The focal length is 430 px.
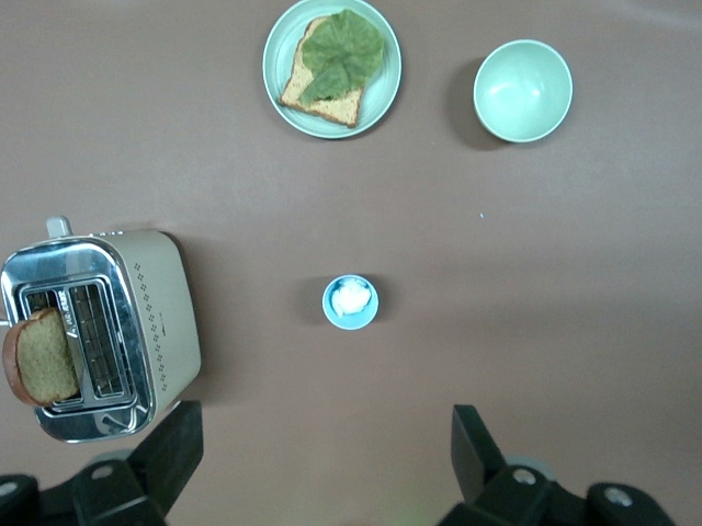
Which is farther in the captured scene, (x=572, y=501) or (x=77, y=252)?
(x=77, y=252)

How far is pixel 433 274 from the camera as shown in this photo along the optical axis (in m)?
0.67

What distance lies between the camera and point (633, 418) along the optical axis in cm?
68.9

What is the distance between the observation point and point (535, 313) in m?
0.67

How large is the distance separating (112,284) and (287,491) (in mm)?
454

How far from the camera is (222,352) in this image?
686 mm

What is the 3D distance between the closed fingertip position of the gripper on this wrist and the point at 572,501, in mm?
88

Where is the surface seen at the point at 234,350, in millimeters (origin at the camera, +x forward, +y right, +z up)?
(685, -194, -133)

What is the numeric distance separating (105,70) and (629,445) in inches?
40.06

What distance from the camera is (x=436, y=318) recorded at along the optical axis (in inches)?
26.53

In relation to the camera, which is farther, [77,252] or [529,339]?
[529,339]

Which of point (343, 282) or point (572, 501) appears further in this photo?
point (343, 282)

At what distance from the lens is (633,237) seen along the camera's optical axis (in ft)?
2.14

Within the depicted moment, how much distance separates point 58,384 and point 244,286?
269 mm

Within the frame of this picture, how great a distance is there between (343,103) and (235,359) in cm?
43.2

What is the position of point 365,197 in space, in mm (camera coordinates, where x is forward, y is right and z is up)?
(652, 17, 107)

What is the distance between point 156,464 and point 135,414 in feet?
1.59

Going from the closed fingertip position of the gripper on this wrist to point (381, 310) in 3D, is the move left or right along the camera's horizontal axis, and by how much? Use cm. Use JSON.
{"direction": "right", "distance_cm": 5.3}

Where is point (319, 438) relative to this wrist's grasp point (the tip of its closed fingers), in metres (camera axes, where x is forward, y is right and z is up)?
(0.537, -0.047, -0.221)

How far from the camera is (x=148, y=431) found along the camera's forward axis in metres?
0.70

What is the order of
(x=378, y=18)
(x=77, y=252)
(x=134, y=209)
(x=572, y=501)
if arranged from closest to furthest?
(x=572, y=501) < (x=77, y=252) < (x=378, y=18) < (x=134, y=209)

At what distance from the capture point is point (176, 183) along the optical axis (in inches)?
25.69

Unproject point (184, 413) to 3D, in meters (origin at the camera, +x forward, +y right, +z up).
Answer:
(0.139, -0.056, -0.048)

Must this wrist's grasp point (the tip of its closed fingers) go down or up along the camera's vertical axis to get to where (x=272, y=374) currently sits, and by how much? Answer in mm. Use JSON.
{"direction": "down", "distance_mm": 111}

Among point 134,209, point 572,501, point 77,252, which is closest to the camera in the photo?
point 572,501

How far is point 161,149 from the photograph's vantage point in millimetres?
646

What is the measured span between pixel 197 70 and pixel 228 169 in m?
0.15
